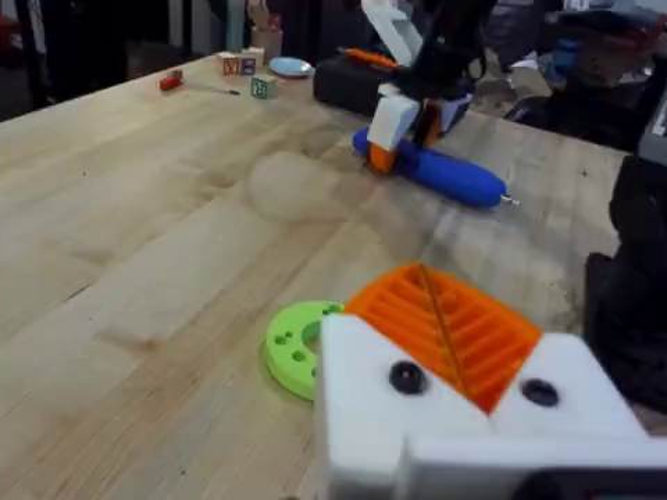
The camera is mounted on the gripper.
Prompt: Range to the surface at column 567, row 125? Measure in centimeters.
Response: 177.7 centimeters.

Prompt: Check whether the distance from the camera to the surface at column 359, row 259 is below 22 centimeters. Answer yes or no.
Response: no

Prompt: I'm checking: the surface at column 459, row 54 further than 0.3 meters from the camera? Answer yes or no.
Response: yes

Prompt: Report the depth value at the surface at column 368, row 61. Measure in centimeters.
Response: It's about 82.8 centimeters away.

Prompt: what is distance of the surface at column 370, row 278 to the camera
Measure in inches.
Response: About 18.7 inches.

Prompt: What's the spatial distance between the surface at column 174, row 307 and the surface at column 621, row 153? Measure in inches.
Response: Just about 31.1 inches.

